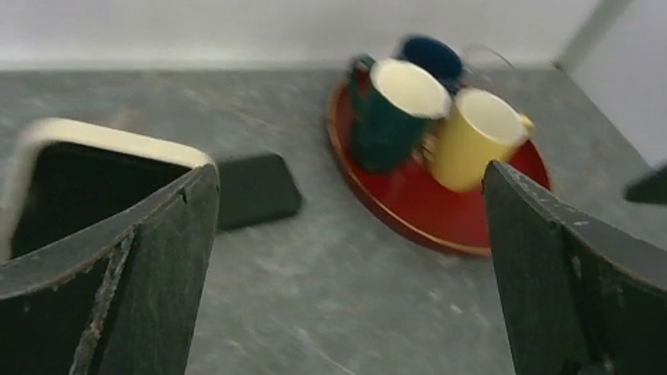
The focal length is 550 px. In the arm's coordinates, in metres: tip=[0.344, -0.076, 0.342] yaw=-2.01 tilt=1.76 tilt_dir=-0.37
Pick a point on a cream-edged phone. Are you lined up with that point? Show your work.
Cream-edged phone: at (84, 177)
Going straight down, the gripper lands: below the picture
Offset right in the picture: about -0.086 m
Offset up in the picture: about 0.050 m
Picture right, in the arm's axes = (cos(yaw), sin(yaw)) = (cos(-2.01), sin(-2.01)) = (-0.425, -0.905)
Picture up, in the arm's axes = (-sin(yaw), cos(yaw)) = (0.905, -0.425)
Move = offset right * picture right + offset up * picture up = -0.086 * (-0.425, -0.905) + 0.050 * (0.905, -0.425) = (0.082, 0.057) m
Target = tip + move = (0.344, -0.076) + (0.082, 0.057) = (0.426, -0.019) m
Distance to move = sqrt(0.082^2 + 0.057^2) = 0.100 m
Lined up (within 0.02 m)? 0.100 >= 0.02, so no
